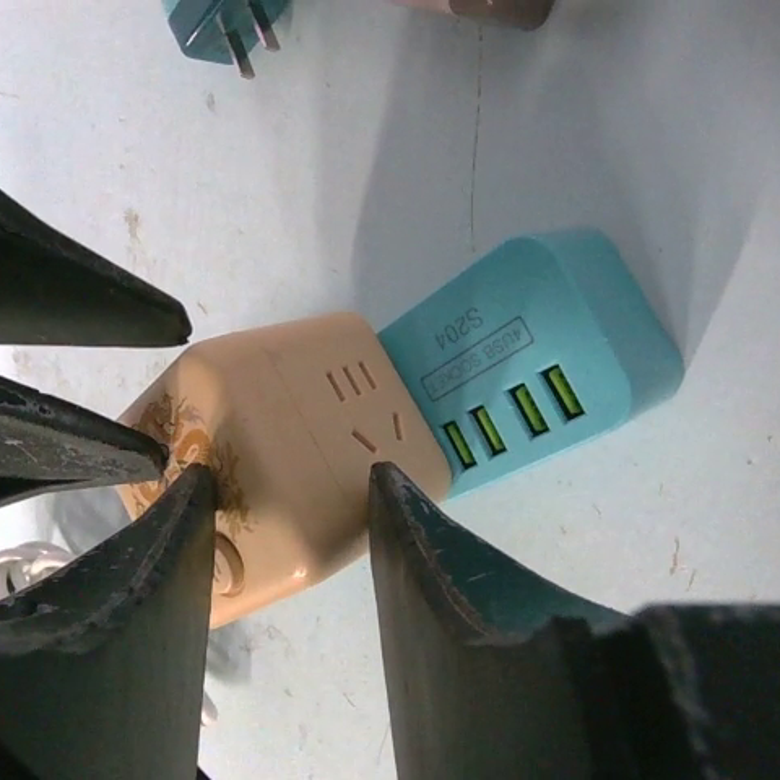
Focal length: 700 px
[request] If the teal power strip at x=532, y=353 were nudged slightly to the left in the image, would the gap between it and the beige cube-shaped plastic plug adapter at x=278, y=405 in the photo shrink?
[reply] yes
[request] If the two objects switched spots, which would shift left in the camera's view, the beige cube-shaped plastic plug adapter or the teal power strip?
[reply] the teal power strip
